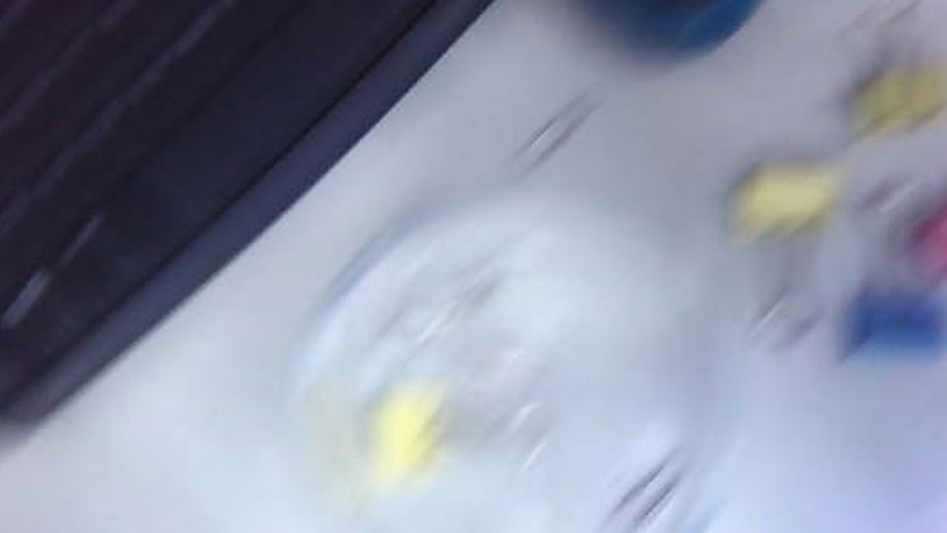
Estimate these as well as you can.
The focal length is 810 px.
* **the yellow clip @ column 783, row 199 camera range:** 23.5 centimetres
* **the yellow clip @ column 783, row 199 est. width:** 2.0 centimetres
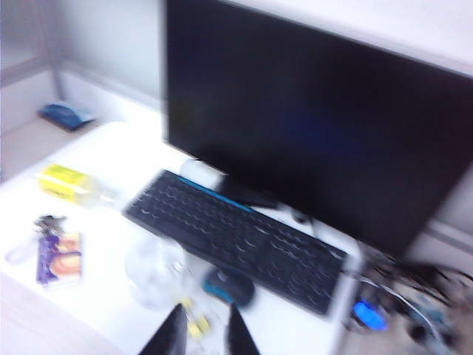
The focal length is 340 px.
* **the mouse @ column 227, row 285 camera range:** 57.3 centimetres
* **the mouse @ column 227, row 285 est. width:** 5.1 centimetres
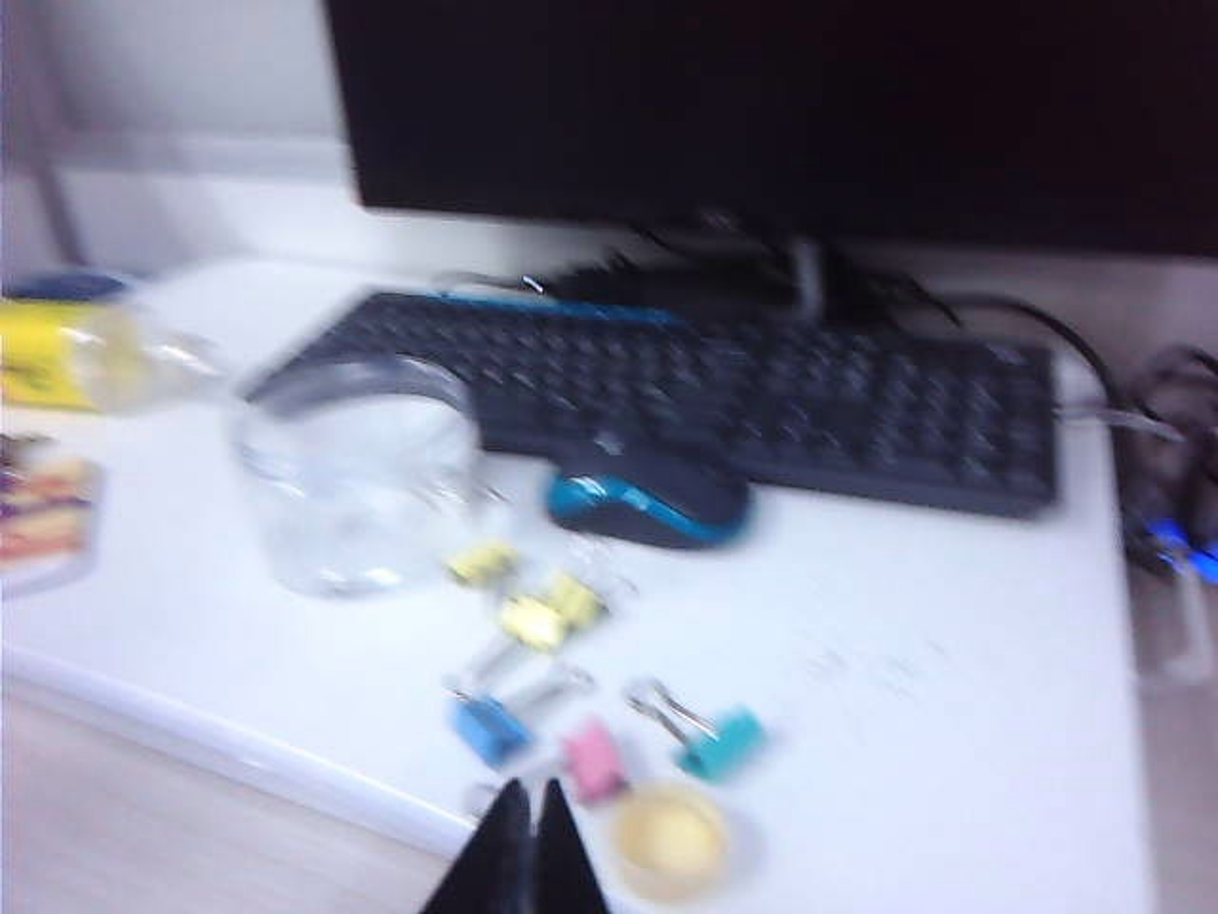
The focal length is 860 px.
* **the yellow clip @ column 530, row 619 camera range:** 33.7 centimetres
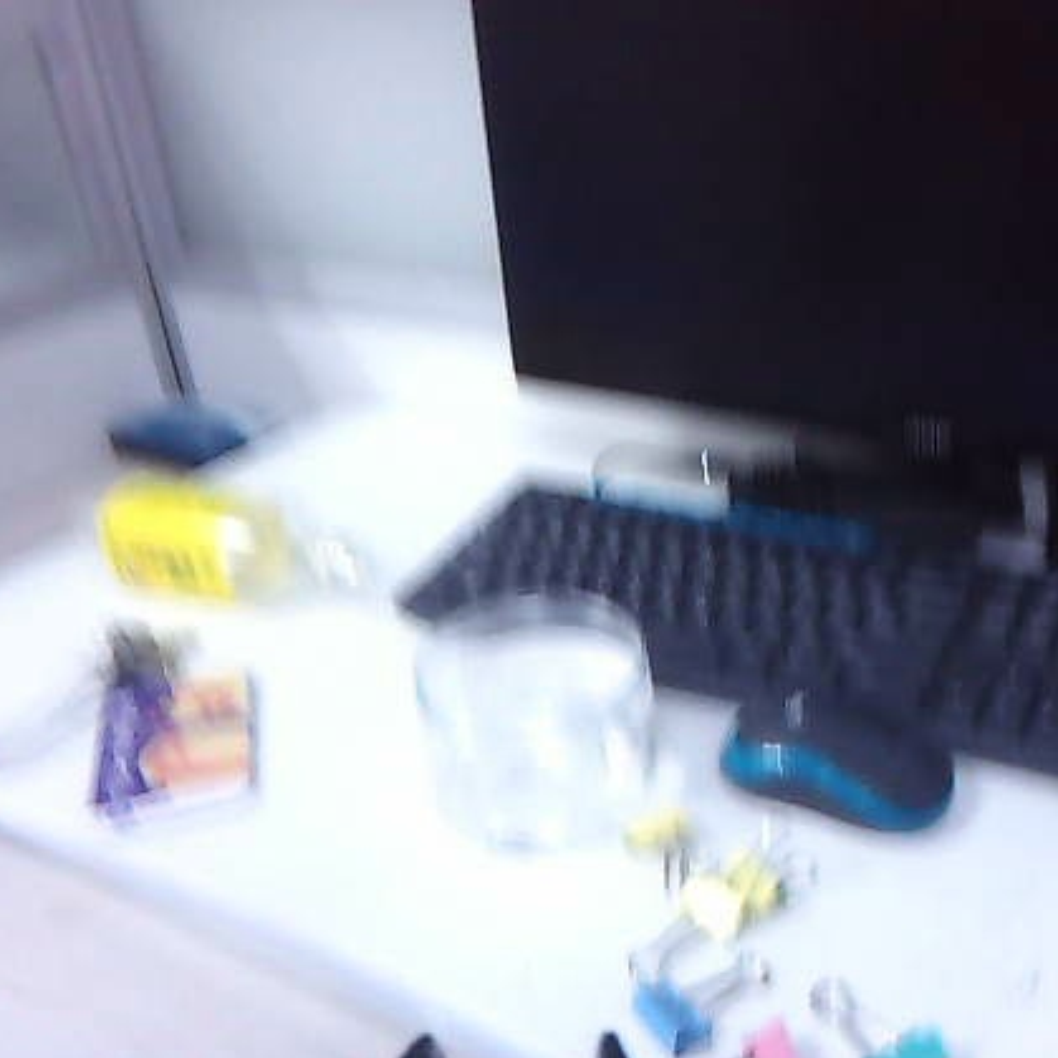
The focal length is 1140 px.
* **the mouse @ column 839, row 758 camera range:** 46.2 centimetres
